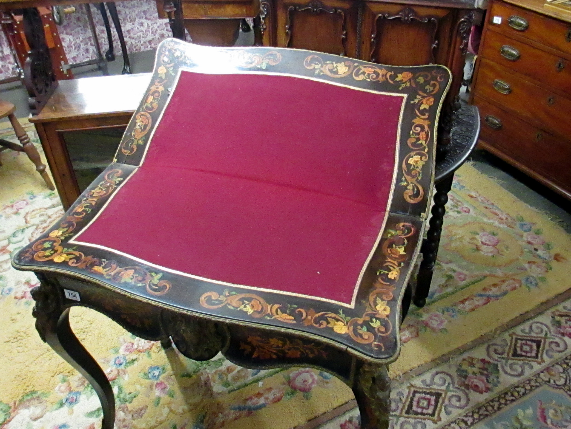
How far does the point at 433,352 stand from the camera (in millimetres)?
1776

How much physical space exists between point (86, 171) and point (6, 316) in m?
0.71

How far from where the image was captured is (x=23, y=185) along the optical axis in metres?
2.68

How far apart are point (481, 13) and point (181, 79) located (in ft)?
6.44

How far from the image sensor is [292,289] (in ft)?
3.35

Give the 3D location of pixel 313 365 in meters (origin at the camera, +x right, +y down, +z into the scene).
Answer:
(0.06, 0.32, 1.04)

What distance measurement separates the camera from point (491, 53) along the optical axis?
240 centimetres

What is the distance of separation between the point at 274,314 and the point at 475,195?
1.87 metres

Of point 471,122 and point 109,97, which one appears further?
point 109,97

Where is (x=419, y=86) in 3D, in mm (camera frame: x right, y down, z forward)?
(358, -343, 1312)

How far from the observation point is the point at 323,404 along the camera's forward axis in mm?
1627

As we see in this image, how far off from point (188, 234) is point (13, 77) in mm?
3567

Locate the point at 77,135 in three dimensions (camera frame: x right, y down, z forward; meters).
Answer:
(-0.93, -0.35, 2.16)

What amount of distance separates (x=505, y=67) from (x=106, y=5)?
10.1 ft

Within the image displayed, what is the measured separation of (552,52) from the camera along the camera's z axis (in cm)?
210

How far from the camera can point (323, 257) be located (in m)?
1.10

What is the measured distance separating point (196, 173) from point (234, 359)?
532 mm

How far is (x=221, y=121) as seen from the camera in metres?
1.42

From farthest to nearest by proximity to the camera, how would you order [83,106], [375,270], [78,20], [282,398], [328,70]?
[78,20] → [83,106] → [282,398] → [328,70] → [375,270]

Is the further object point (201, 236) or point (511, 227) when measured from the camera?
point (511, 227)

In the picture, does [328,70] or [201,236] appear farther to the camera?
[328,70]

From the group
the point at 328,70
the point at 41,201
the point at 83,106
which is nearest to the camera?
the point at 328,70

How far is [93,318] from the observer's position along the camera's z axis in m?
1.93
